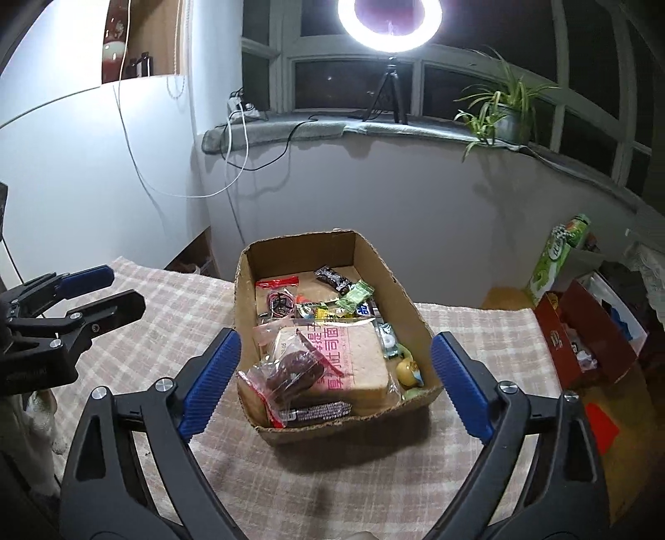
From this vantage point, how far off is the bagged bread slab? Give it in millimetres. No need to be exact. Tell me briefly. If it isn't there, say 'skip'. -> Somewhere near 226 millimetres.
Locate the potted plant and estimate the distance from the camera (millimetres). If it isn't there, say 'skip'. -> (506, 118), 437 millimetres
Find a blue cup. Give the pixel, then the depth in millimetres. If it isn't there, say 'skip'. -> skip
